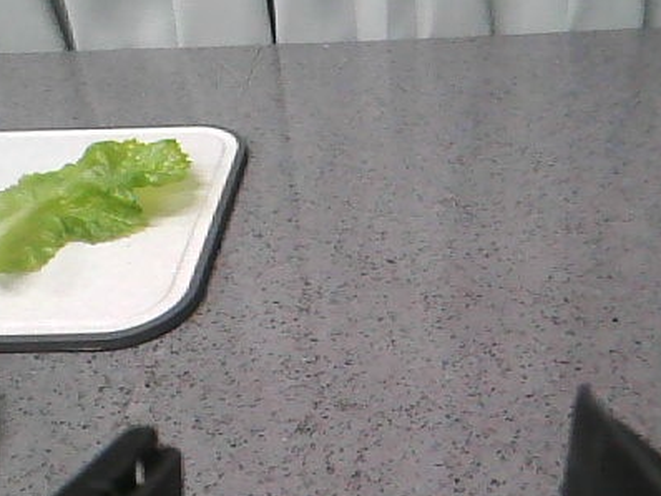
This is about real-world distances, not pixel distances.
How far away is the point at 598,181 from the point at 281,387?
0.863ft

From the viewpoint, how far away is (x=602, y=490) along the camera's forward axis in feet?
0.32

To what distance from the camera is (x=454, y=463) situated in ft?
1.12

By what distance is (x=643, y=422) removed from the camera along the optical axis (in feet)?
1.16

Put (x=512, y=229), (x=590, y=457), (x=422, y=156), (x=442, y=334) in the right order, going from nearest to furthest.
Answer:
(x=590, y=457), (x=442, y=334), (x=512, y=229), (x=422, y=156)

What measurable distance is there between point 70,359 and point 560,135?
1.195ft

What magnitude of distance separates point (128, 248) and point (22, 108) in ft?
0.86

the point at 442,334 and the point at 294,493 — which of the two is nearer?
the point at 294,493

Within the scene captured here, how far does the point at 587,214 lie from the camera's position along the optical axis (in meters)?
0.49

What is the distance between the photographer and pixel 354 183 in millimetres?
546

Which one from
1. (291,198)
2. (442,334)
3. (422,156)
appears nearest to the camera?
(442,334)

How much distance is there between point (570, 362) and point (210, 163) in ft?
0.96

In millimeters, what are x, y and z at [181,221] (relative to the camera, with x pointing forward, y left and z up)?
(509, 92, 16)

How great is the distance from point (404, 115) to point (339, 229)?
16.5 cm

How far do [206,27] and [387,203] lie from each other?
342 millimetres

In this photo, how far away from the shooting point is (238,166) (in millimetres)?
566

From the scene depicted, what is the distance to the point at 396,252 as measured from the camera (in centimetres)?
47.4

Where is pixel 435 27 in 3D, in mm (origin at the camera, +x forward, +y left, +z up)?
(755, -97, 204)

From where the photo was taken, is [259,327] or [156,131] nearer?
[259,327]

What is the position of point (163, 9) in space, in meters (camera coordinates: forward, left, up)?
(0.775, 0.156, 0.224)

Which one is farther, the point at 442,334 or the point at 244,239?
the point at 244,239

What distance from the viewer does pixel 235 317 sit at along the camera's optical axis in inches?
17.15

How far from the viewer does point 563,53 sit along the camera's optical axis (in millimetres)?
707
